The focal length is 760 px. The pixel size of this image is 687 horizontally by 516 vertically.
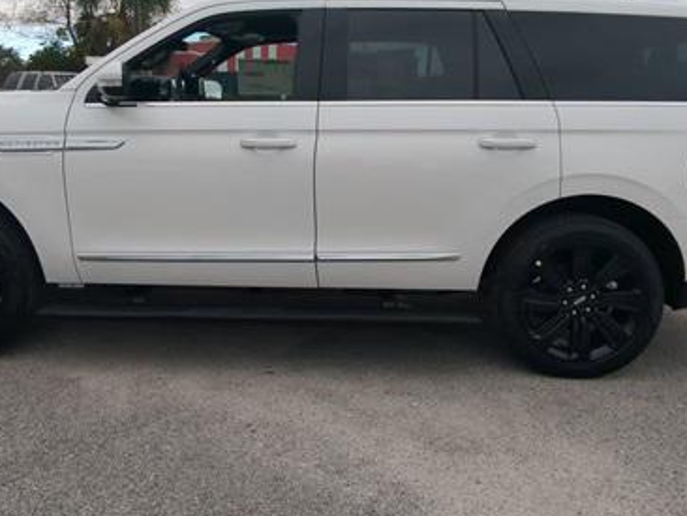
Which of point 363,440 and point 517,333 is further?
point 517,333

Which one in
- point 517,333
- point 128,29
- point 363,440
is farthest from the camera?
point 128,29

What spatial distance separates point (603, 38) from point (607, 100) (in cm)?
35

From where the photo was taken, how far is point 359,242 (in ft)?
12.9

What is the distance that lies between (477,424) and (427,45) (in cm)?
191

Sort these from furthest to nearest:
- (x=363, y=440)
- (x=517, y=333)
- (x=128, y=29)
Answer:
(x=128, y=29) > (x=517, y=333) > (x=363, y=440)

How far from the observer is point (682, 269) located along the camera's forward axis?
4.06 m

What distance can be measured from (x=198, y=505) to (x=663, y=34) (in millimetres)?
3245

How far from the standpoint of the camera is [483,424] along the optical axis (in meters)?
3.58

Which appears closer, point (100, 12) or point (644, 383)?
point (644, 383)

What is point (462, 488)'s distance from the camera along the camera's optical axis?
3036 mm

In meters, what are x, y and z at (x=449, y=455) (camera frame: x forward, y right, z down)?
(3.30, 0.45, 0.83)

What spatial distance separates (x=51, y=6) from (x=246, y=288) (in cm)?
3548

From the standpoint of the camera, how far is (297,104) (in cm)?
387

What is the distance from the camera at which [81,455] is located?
10.4ft

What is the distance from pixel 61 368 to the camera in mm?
4089

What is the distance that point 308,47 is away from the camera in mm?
3911

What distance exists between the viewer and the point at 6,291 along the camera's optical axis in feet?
13.2

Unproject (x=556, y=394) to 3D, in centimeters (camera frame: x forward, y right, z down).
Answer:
(393, 107, 68)

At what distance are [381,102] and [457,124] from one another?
15.7 inches

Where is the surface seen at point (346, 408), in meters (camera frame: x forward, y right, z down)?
(3.72, 0.01, 0.71)

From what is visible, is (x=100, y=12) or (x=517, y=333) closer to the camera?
(x=517, y=333)

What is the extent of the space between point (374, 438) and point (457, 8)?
7.27 feet
